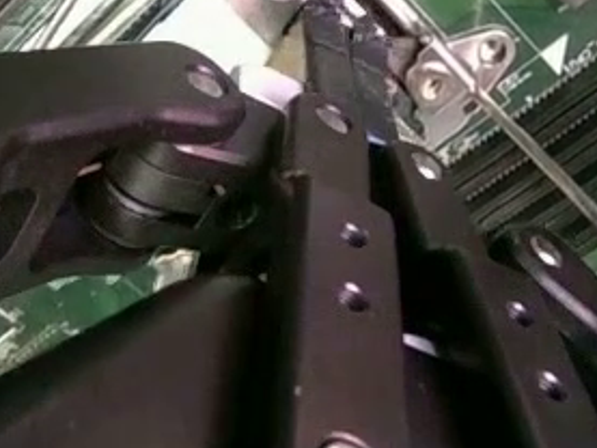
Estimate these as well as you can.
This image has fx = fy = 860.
> Pixel <382, 281>: less than 39 mm from camera?
no
> Need the closer of pixel <76, 141> and pixel <479, 87> to the camera.
pixel <76, 141>
> Not the pixel distance, the real one: how far is pixel <324, 57> from pixel <367, 388>?
78 mm
> Which has the lower depth value, pixel <367, 388> or pixel <561, 160>?
pixel <367, 388>
> Give the depth of pixel <173, 95> relative to the camera.
104 mm
> Straight-line distance, pixel <173, 95> to pixel <561, 160>?
107 mm
> What is the distance between pixel <382, 281> and pixel <76, 141>, measured point to point?
36 mm
